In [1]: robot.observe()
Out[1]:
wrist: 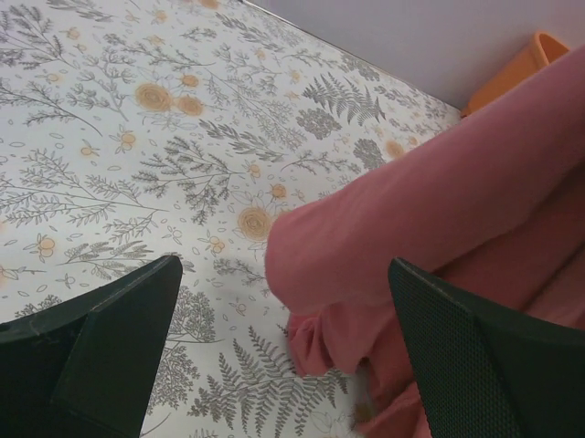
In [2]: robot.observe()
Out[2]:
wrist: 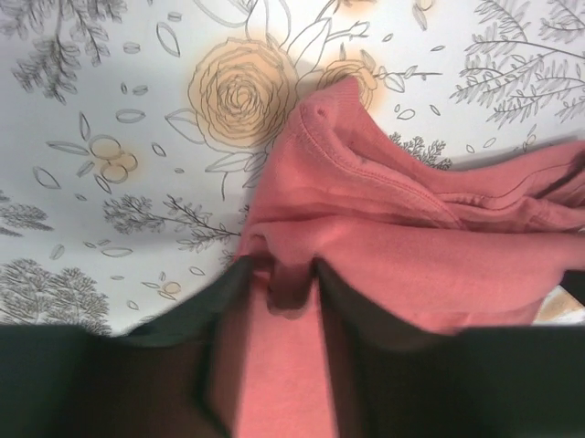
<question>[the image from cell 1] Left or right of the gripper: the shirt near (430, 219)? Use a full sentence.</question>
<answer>Measured against the claw, the shirt near (430, 219) lies right.</answer>
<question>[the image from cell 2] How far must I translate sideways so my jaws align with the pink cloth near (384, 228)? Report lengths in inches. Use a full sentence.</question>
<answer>The lateral shift required before the jaws line up with the pink cloth near (384, 228) is 1.6 in right.</answer>
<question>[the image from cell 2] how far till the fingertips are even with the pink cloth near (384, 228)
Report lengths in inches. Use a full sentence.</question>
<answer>Along the gripper's pointing direction, the pink cloth near (384, 228) lies ahead of the fingertips by 0.3 in.</answer>
